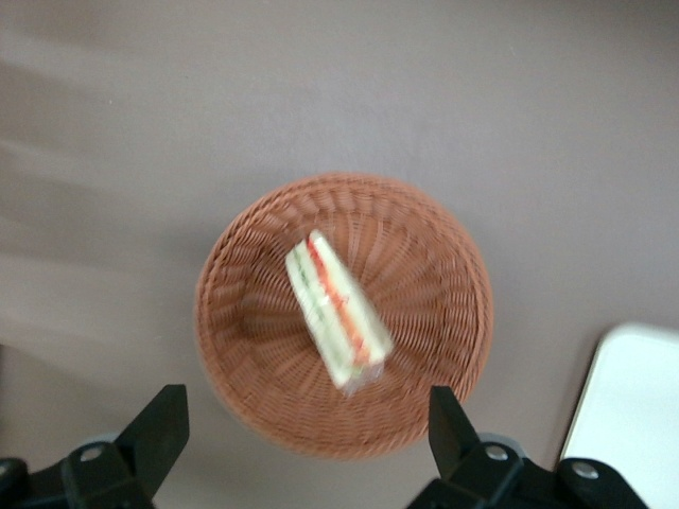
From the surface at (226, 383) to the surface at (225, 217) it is 17.2 cm.
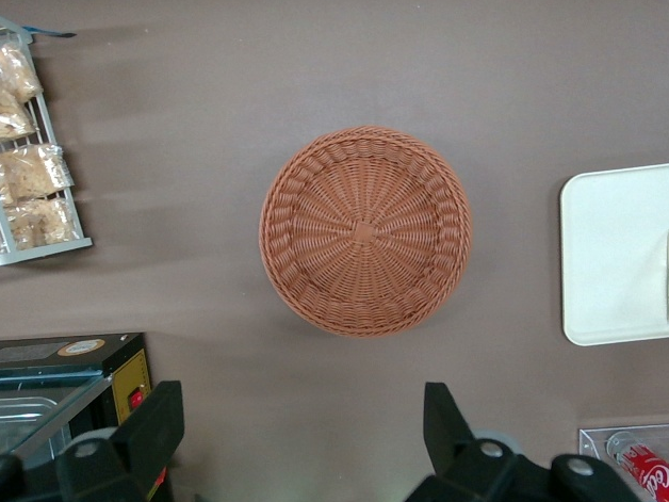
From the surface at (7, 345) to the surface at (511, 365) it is 79.3 cm.
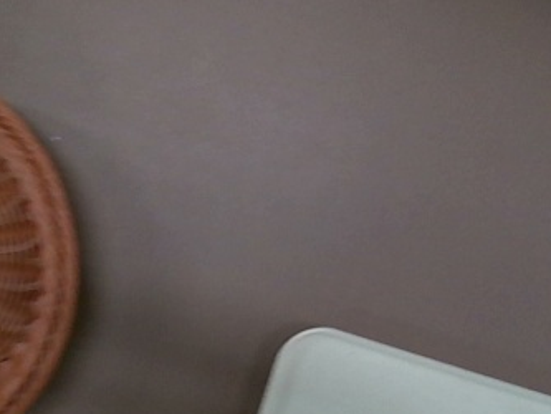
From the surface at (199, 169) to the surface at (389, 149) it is 14.4 cm.
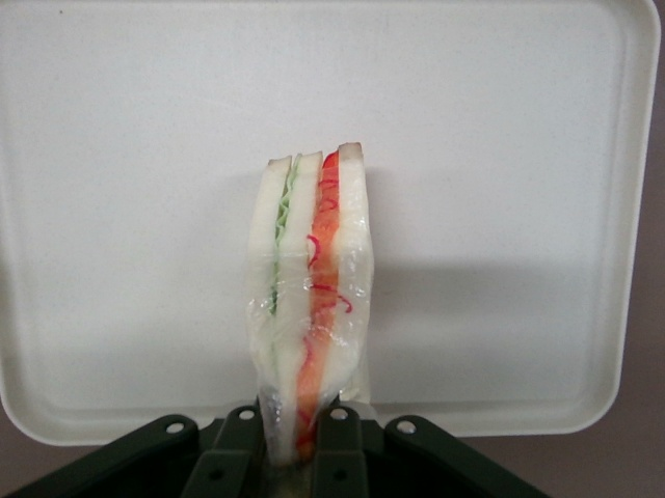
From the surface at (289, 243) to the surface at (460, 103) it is 14.3 cm.
